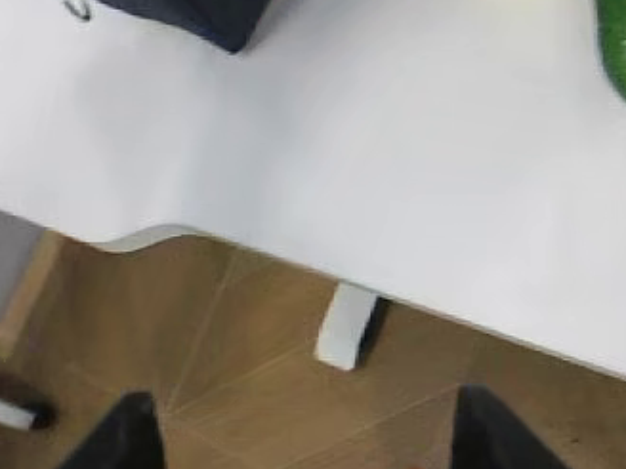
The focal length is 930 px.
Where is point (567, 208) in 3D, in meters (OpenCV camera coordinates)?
(0.097, -0.010, 0.358)

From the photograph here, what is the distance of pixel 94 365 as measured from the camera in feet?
5.189

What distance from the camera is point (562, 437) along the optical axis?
3.720 ft

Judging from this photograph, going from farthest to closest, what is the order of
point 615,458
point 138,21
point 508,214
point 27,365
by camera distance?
1. point 27,365
2. point 615,458
3. point 138,21
4. point 508,214

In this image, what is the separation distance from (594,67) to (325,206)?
0.127m

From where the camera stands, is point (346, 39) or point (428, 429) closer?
point (346, 39)

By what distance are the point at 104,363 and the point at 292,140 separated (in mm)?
1206

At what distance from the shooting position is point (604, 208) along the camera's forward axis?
1.150ft

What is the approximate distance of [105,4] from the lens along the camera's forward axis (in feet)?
1.732

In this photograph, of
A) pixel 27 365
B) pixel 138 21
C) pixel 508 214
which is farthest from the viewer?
pixel 27 365

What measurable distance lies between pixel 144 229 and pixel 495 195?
0.191 metres

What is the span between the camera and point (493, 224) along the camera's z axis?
373 millimetres

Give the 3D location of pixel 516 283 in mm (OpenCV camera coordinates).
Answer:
(78, 19, 360)

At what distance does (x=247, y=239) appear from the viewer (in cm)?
43.9

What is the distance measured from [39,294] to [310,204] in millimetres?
1363

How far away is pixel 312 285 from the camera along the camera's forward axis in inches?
55.13

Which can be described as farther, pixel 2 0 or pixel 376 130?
pixel 2 0

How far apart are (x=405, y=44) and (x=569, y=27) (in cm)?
7.5

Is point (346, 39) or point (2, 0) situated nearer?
point (346, 39)

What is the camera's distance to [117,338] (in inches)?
61.92

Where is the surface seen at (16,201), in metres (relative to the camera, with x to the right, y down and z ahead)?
(-0.172, -0.019, 0.543)

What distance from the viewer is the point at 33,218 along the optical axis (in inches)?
20.84

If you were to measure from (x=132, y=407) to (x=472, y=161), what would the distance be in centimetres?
29.6
